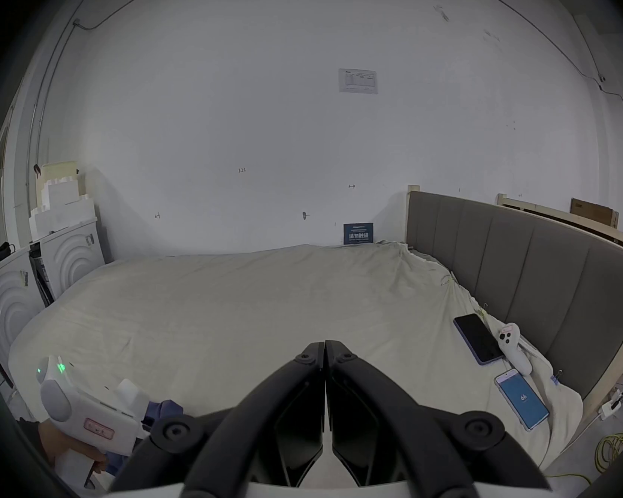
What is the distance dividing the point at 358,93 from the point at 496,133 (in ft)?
3.531

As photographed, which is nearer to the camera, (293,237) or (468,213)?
(468,213)

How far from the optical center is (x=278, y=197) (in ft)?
3.801

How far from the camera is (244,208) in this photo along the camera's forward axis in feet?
3.854

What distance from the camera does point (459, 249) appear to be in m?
0.626

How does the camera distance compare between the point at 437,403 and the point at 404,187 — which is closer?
the point at 437,403

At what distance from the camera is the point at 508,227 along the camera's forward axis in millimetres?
388

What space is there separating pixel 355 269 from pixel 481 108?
4.805ft

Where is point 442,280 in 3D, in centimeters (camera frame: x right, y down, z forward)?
(45.0, 10.8, 63.6)

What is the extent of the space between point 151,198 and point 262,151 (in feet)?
2.668

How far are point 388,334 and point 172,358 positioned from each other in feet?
1.763

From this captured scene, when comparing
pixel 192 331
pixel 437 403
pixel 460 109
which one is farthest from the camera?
pixel 460 109

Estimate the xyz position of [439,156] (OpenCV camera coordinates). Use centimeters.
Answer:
(78.0, -58.0, 107.4)

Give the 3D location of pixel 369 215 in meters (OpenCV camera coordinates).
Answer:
(0.337, -0.198, 1.192)

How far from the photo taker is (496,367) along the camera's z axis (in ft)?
0.957

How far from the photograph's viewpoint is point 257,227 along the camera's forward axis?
1.208 meters

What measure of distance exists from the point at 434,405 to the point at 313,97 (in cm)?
134.3

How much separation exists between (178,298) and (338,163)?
3.294ft

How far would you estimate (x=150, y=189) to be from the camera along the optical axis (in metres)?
1.119

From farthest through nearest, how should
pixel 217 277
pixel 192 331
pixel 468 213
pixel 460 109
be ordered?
pixel 460 109 → pixel 217 277 → pixel 468 213 → pixel 192 331

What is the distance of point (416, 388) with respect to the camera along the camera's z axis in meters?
0.313

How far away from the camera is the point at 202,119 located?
1.004 m

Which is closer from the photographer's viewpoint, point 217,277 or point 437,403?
point 437,403
